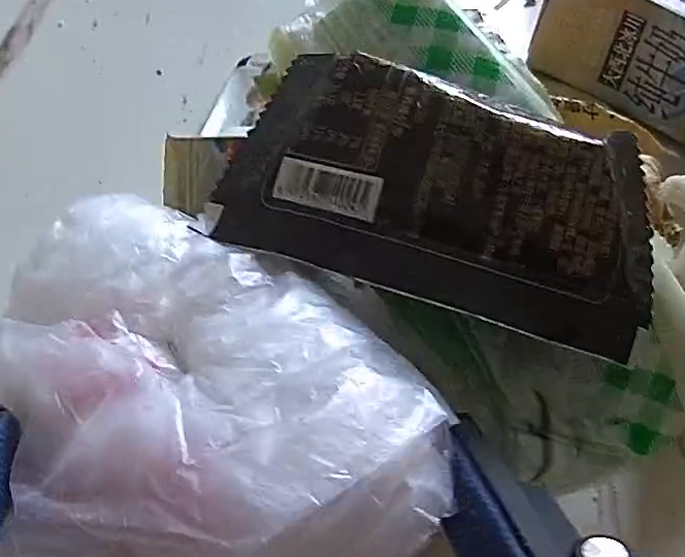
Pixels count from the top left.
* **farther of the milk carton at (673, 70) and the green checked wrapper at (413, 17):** The milk carton.
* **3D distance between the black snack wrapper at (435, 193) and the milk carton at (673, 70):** 16.0 cm.
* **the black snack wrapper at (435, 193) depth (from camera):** 12.4 cm.
